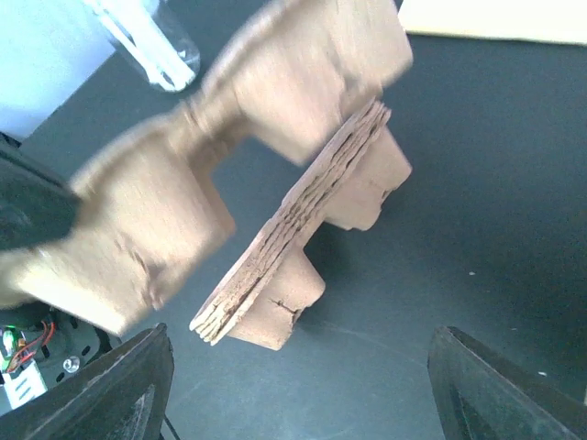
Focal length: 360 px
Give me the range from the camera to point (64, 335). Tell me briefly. 14.0 inches or so.
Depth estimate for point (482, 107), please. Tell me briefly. Close to 12.5 inches.
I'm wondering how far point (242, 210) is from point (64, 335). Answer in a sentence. It comes to 8.6 inches.
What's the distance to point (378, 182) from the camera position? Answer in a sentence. The camera is 10.2 inches from point (378, 182).
